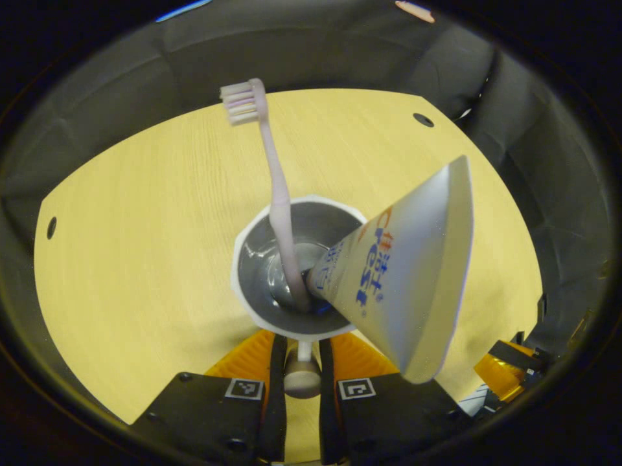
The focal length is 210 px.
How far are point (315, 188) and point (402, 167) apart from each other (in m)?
0.147

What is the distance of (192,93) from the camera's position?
25.9 centimetres

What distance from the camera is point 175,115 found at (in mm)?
284

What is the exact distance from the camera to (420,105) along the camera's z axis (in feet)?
1.269

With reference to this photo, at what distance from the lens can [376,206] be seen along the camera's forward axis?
24.9 centimetres

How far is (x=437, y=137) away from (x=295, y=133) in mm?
296

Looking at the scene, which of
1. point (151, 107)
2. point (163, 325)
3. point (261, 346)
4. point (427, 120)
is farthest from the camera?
point (427, 120)

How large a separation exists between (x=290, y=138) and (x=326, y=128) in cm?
6.8

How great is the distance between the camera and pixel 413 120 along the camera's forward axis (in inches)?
13.51

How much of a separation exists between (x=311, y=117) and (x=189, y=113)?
9.50 inches

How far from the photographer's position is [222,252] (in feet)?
0.681

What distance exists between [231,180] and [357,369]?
0.255 m

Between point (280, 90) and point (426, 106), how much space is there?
14.93 inches

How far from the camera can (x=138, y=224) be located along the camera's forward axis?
207 mm

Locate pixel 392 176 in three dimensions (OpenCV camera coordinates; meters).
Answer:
(0.119, -0.092, 0.272)

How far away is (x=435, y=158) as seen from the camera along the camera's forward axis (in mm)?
303

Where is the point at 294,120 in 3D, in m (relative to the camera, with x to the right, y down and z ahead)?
(-0.024, -0.213, 0.298)

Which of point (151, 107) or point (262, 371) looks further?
point (151, 107)

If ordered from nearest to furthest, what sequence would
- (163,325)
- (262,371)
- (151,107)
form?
(262,371) → (163,325) → (151,107)

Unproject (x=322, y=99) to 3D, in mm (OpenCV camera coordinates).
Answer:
(30, -304, 335)

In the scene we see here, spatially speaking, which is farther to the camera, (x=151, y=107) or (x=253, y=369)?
(x=151, y=107)

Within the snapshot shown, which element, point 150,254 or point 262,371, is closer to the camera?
point 262,371

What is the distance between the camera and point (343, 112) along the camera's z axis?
32.2 cm
